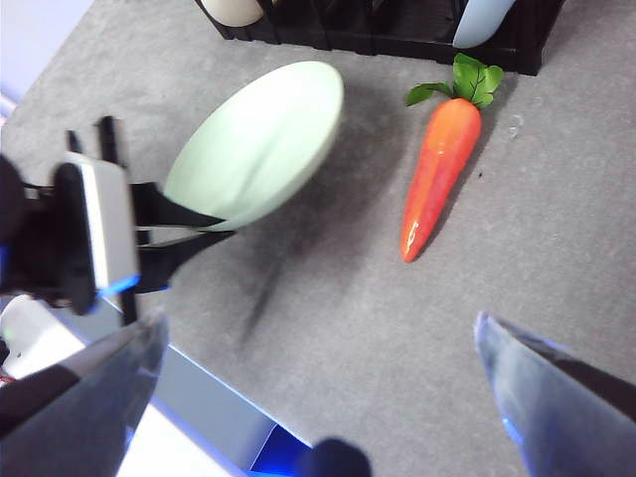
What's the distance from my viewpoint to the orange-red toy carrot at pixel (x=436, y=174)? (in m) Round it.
0.36
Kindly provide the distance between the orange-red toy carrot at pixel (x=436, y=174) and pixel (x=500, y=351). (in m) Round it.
0.26
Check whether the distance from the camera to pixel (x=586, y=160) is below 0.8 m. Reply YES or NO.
YES
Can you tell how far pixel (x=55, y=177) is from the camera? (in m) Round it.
0.26
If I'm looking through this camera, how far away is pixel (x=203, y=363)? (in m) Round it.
0.41
